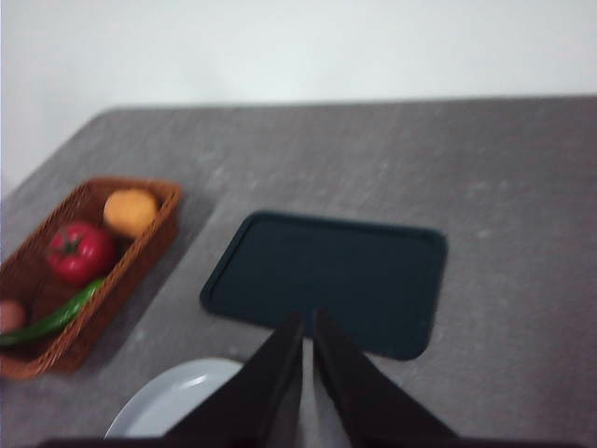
left shift needed to align gripper with the black tray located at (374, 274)? Yes or no?
No
How far away along the pointing direction is the black tray from the gripper fingertips?
316 millimetres
